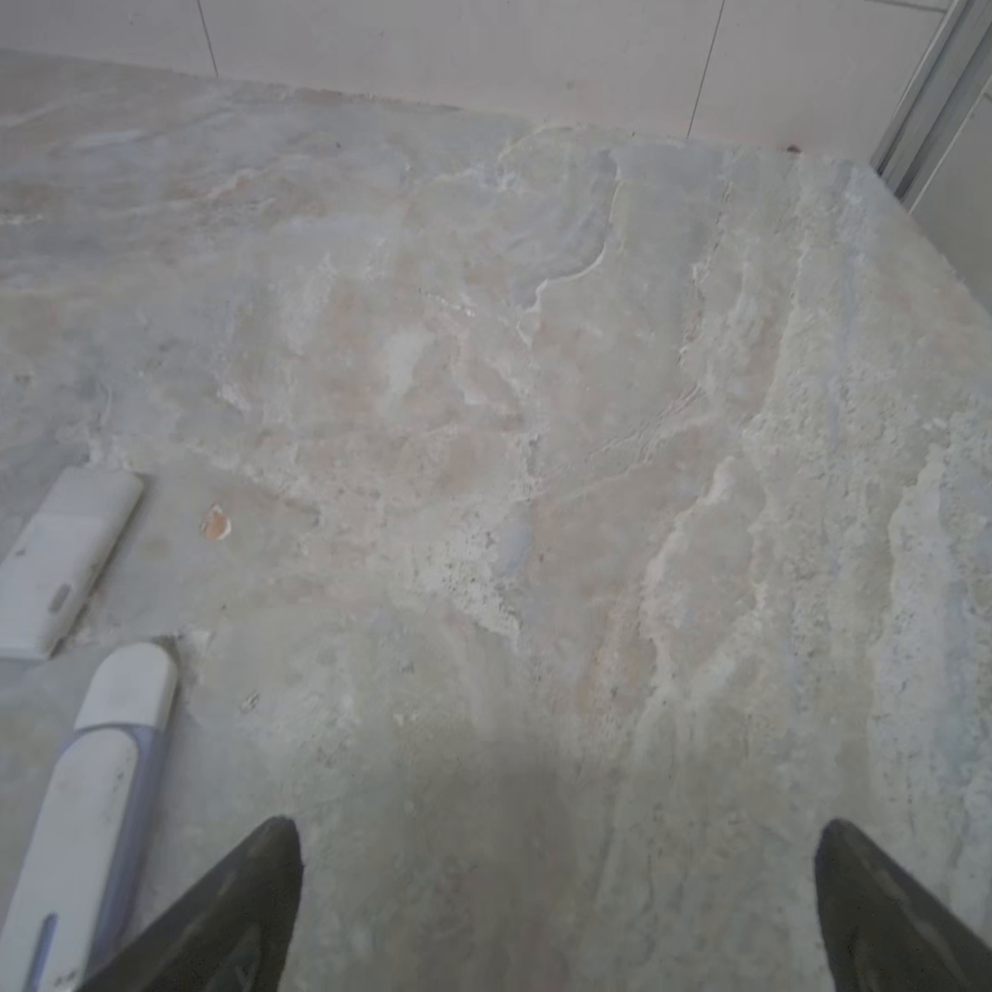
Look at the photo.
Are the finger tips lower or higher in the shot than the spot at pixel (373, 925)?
higher
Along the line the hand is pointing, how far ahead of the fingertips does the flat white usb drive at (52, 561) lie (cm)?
6.7 centimeters
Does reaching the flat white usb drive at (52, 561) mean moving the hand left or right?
left
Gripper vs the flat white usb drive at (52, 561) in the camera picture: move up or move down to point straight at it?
up
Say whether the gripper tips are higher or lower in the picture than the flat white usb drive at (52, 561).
lower
